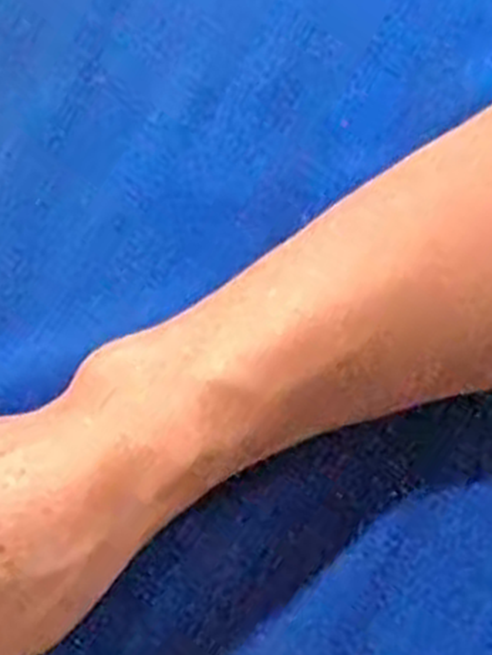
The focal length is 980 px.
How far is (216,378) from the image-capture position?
0.931ft

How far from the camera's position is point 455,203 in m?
0.30

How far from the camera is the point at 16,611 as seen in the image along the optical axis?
26.3 cm

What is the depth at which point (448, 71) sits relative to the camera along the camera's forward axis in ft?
1.24

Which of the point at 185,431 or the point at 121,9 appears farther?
the point at 121,9

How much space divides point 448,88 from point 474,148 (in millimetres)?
74

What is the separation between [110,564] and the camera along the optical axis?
27.8 centimetres

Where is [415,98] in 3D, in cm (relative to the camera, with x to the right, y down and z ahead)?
(6.4, -8.6, 37.5)

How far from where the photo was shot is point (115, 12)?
38.0cm

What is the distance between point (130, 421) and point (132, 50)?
0.17 meters

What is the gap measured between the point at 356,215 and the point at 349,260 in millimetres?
19

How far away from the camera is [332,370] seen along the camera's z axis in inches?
11.54

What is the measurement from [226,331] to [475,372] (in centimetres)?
8.3

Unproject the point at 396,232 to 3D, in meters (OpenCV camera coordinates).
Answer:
(0.045, -0.029, 0.298)

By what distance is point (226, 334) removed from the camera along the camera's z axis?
0.966 feet

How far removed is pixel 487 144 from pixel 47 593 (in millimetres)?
187

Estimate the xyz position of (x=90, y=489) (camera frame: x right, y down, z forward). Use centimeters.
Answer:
(-4.4, 4.5, 27.3)

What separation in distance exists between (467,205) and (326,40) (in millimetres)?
115

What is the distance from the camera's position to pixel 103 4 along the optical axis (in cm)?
37.9
